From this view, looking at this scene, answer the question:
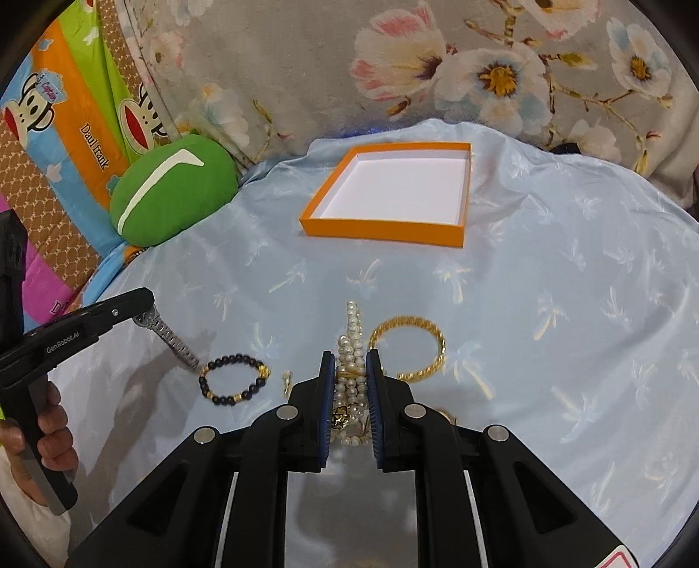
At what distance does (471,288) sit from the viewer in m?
0.231

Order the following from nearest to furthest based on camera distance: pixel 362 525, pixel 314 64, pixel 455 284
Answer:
1. pixel 362 525
2. pixel 455 284
3. pixel 314 64

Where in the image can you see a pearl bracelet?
(353, 345)

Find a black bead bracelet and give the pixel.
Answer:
(234, 378)

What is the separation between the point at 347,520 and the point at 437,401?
0.100 metres

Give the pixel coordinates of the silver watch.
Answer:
(173,338)

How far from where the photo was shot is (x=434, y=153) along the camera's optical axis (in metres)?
0.386

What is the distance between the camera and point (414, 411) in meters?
0.078

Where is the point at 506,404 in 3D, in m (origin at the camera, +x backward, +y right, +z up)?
(-0.151, 0.105, -0.075)

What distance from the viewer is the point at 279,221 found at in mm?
405

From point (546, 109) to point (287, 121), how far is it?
51.7 centimetres

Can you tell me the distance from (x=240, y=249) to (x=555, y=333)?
1.312 feet

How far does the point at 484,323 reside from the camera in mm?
203

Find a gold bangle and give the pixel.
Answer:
[411, 347]

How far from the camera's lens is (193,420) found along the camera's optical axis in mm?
189

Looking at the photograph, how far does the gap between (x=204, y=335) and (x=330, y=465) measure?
197 millimetres

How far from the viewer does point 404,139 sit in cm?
39.7

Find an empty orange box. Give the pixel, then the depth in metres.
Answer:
(396,192), 0.366 metres

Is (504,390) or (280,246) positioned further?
(280,246)

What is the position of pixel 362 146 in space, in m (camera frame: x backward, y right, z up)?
(-0.426, 0.020, 0.259)

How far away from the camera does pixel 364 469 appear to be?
0.145m
